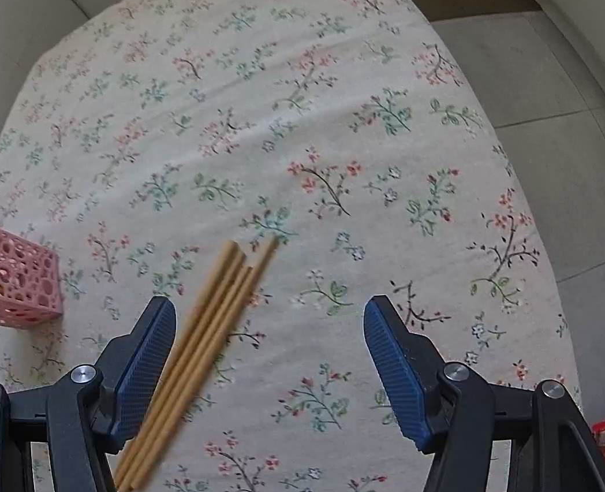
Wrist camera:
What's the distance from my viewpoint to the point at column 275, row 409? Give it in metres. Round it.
0.22

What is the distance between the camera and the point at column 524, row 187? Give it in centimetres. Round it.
53

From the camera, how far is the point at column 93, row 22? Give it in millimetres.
418

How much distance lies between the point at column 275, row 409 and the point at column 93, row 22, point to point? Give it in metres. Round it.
0.60

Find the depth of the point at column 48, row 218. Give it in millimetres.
317

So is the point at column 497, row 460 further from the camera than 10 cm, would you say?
yes

